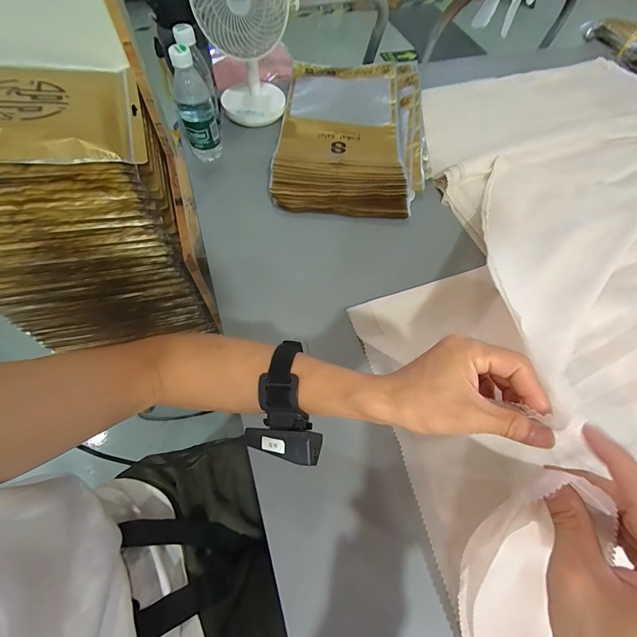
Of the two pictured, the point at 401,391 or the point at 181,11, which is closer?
the point at 401,391

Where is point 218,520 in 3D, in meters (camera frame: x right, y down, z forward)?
(-0.143, 0.288, 0.467)

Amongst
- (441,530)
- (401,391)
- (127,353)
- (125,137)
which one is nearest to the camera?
(401,391)

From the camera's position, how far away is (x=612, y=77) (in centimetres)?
80.4

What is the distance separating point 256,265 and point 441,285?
308 mm

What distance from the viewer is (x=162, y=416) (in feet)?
3.51

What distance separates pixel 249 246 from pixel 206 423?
75.6 cm

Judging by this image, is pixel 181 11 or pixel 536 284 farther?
pixel 181 11

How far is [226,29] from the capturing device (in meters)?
0.57

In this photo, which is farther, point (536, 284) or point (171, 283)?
point (171, 283)

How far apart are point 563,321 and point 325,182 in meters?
0.43

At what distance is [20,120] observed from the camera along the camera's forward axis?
42.9 centimetres

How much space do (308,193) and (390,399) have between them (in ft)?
1.45

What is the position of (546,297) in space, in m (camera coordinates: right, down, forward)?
(0.330, -0.030, 0.472)

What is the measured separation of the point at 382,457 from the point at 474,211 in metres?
0.47

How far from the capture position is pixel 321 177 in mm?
595

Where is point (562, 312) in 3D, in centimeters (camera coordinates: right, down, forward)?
(33.6, -0.8, 45.1)

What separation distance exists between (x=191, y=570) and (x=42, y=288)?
525 mm

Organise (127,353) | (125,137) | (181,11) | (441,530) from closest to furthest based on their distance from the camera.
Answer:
(127,353) → (441,530) → (125,137) → (181,11)

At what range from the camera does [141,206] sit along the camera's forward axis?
50.4 cm

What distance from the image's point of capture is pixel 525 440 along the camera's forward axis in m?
0.24

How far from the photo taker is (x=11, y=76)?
1.514 ft

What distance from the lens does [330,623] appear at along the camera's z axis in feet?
1.13
